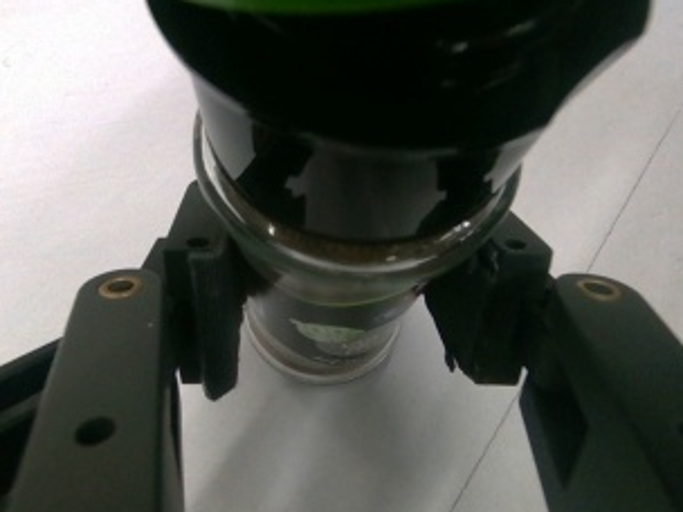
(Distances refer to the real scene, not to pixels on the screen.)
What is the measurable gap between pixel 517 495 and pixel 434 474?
0.020m

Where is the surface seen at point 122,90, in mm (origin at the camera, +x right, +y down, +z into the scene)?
(-75, -56, 160)

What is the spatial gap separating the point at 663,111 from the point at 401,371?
131mm

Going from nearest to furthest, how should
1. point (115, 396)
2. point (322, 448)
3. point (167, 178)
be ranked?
1. point (115, 396)
2. point (322, 448)
3. point (167, 178)

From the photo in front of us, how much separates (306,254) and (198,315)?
2.3 centimetres

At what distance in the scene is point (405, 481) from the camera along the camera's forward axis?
0.119 metres

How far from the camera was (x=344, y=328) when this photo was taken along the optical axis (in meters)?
0.079

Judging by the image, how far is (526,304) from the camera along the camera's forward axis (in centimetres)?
7.1

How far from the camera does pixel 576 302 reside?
0.063 meters

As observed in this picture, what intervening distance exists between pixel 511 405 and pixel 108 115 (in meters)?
0.150

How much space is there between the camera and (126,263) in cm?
13.5

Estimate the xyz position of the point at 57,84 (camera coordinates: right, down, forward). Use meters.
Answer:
(-0.097, -0.059, 0.159)

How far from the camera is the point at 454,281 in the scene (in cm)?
8.4

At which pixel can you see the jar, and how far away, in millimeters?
[353,158], 42 millimeters

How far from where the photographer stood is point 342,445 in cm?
12.1

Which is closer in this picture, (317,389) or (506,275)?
(506,275)

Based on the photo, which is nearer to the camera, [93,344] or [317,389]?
[93,344]

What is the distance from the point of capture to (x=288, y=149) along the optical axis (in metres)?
0.043
